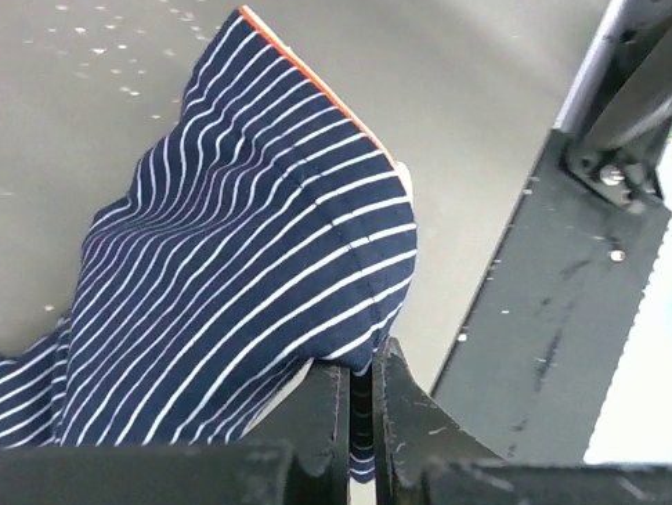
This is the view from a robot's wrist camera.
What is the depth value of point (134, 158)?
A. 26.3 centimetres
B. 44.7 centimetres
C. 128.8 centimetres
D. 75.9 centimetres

A.

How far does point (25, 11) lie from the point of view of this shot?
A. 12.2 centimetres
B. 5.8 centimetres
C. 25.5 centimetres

C.

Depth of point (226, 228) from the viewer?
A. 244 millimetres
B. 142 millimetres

B.

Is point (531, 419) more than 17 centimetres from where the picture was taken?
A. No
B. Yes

B.

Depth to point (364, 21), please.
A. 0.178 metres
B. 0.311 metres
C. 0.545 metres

B.

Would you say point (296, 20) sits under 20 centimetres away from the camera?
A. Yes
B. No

B.

